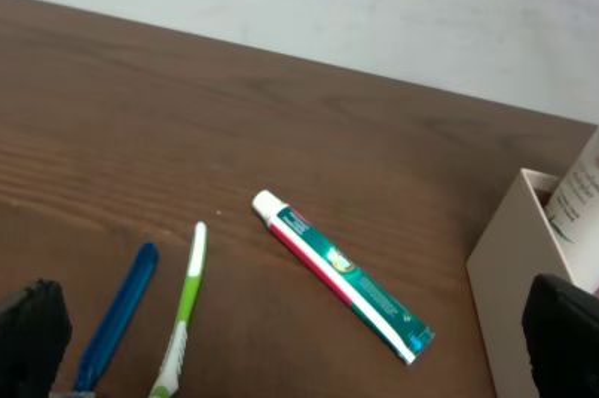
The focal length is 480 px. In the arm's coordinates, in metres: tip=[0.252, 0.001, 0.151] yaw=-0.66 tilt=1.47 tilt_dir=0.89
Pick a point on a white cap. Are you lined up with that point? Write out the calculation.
White cap: pixel (269, 205)
Going straight down, the gripper lands: below the picture
Gap right in the picture: about 0.022 m
Gap up in the picture: about 0.199 m
Picture right, in the arm's axes = (cos(yaw), sin(yaw)) = (cos(-0.66), sin(-0.66)) = (0.790, -0.613)
Picture up, in the arm's axes = (-sin(yaw), cos(yaw)) = (0.613, 0.790)
Move = gap right * picture right + gap up * picture up = 0.022 * (0.790, -0.613) + 0.199 * (0.613, 0.790) = (0.139, 0.144) m
Goal = tip + move = (0.252, 0.001) + (0.139, 0.144) = (0.391, 0.145) m
Length of the move = sqrt(0.139^2 + 0.144^2) = 0.200 m
Lined up (within 0.02 m)? 0.200 >= 0.02, so no
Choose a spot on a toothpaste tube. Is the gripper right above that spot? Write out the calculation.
Toothpaste tube: pixel (397, 325)
Going straight down, the gripper lands: below the picture
Gap right in the picture: about 0.103 m
Gap up in the picture: about 0.120 m
Picture right, in the arm's axes = (cos(yaw), sin(yaw)) = (cos(-0.66), sin(-0.66)) = (0.790, -0.613)
Picture up, in the arm's axes = (-sin(yaw), cos(yaw)) = (0.613, 0.790)
Move = gap right * picture right + gap up * picture up = 0.103 * (0.790, -0.613) + 0.120 * (0.613, 0.790) = (0.155, 0.032) m
Goal = tip + move = (0.252, 0.001) + (0.155, 0.032) = (0.407, 0.033) m
Length of the move = sqrt(0.155^2 + 0.032^2) = 0.158 m
Lined up (within 0.02 m)? 0.158 >= 0.02, so no
